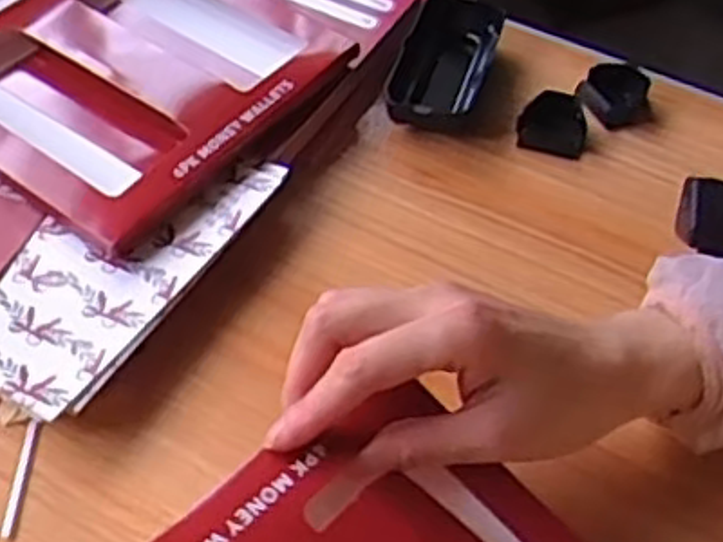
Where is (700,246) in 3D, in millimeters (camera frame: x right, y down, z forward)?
(147, -11, 443)

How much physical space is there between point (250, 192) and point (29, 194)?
0.364 ft

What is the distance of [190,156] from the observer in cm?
53.2

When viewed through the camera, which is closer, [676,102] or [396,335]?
[396,335]

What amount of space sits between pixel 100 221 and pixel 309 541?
0.697 ft

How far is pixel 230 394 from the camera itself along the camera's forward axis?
48.2 cm

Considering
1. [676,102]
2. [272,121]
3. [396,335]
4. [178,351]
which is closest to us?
[396,335]

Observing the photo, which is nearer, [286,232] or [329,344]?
[329,344]

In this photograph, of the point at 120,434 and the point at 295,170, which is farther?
the point at 295,170

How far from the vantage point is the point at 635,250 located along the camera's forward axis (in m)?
0.54

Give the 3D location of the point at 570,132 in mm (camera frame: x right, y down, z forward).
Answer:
(121, -80, 588)

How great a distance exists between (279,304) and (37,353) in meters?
0.12

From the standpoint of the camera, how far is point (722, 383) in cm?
41.3

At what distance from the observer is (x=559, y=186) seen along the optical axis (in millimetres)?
571

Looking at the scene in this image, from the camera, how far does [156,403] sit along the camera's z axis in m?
0.48

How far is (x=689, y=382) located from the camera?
413 mm

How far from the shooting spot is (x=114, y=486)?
45.2cm

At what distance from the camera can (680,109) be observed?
0.61 meters

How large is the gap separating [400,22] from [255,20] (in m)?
0.09

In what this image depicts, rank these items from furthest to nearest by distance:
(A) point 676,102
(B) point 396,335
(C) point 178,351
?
(A) point 676,102
(C) point 178,351
(B) point 396,335

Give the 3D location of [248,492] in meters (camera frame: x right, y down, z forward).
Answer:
(-0.042, 0.081, 0.375)

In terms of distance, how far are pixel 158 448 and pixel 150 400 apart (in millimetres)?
26

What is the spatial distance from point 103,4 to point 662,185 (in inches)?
13.79
